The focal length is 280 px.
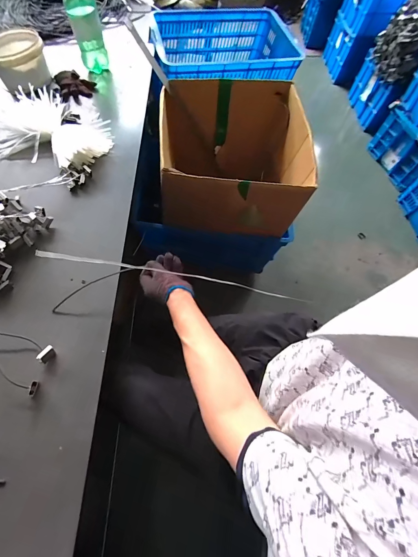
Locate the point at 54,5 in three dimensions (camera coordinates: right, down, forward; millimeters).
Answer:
(-797, -1426, 1168)

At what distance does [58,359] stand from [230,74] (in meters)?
1.178

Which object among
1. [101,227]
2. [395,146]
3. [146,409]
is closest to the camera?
[146,409]

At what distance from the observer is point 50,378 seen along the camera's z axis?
0.588 m

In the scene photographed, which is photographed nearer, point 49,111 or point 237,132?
point 49,111

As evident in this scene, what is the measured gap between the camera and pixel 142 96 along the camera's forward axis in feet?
3.146

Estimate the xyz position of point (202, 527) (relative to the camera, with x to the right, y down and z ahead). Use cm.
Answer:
(-5.3, 110.8, 147.9)

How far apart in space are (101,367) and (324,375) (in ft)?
1.421

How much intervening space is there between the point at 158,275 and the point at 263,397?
28.4 cm

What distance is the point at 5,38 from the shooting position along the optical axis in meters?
0.857

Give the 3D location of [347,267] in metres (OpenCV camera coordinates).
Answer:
(0.728, -0.087, 1.671)

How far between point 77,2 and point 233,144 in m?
0.790

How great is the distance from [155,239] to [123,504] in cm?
118.9

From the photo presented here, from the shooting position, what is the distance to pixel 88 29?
847 mm

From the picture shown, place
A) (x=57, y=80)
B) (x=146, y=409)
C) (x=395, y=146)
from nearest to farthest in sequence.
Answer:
(x=146, y=409), (x=57, y=80), (x=395, y=146)

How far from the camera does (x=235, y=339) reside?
0.683 meters

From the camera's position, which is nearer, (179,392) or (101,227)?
(179,392)

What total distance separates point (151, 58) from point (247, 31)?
0.819 m

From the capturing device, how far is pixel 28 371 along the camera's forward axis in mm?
579

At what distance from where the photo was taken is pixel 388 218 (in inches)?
72.26

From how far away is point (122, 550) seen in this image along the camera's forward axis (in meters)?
1.251

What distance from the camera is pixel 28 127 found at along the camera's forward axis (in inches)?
31.18

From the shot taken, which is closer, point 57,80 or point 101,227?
point 101,227
